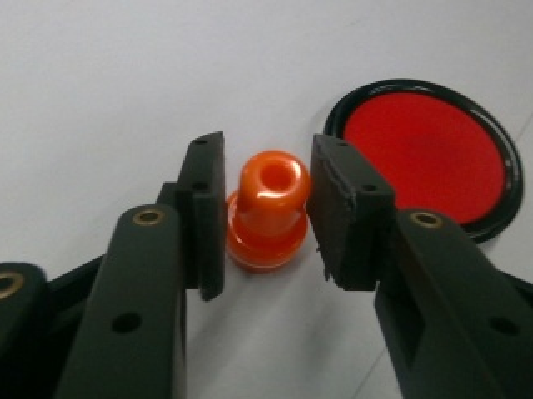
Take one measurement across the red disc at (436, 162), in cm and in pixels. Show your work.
Actual size ≈ 5.4 cm
Endpoints: (384, 94), (479, 217)
Size in the image = sqrt((479 - 384)^2 + (217 - 94)^2) = 155 px
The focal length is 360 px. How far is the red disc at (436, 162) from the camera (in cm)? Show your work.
Depth = focal length * actual size / size in the image = 360 * 5.4 / 155 = 12.5 cm
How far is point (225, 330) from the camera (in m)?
0.105
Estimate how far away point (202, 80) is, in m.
0.150
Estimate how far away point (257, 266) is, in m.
0.111
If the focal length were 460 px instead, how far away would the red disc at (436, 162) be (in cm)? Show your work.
Depth = focal length * actual size / size in the image = 460 * 5.4 / 155 = 16.0 cm
